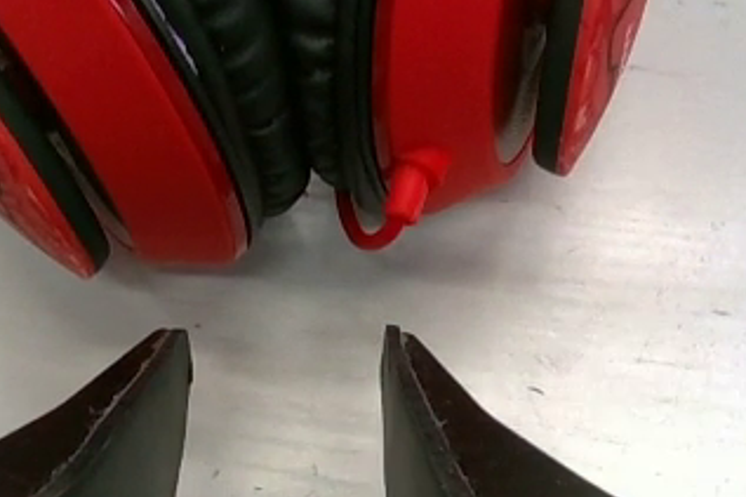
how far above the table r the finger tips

~3.7 centimeters.

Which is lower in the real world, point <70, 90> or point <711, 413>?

Point <711, 413>.

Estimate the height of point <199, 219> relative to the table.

~5.1 centimeters.

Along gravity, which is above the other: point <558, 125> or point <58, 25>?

Point <58, 25>.

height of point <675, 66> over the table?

~0.0 centimeters.

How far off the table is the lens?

~18.1 centimeters.

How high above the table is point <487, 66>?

~6.6 centimeters.

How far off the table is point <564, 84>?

~6.2 centimeters.

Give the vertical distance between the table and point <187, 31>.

~7.5 centimeters.

